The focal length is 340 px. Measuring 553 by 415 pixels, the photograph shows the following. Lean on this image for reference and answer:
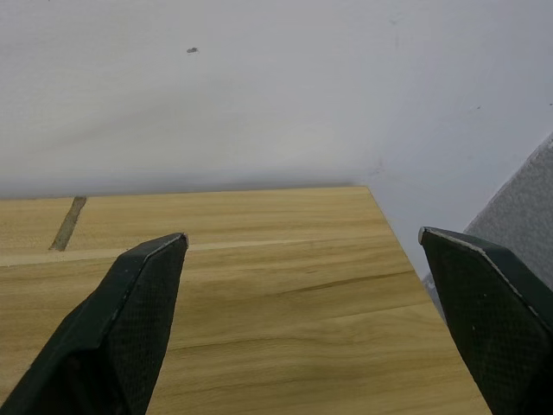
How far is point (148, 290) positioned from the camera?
0.072 meters

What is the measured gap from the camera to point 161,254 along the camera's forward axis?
0.082 m

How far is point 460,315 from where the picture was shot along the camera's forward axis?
0.264 ft

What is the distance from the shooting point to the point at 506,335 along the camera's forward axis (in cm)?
6.5

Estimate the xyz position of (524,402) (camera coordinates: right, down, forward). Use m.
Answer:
(0.046, 0.036, 0.062)

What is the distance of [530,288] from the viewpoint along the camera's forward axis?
0.064m

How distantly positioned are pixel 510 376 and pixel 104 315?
7.8 centimetres

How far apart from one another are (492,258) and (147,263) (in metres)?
0.075

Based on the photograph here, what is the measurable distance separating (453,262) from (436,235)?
0.035 ft

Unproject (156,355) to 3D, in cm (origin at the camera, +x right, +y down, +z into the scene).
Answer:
(-2.8, 3.4, 7.7)

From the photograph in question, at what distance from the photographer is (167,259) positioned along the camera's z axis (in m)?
0.086

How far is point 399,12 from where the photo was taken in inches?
8.60

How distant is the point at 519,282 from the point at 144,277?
76mm

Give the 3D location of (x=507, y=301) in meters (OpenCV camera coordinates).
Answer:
(0.045, 0.018, 0.064)

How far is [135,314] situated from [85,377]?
13 mm

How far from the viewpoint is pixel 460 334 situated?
0.081 metres

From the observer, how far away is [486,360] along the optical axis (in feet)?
0.232
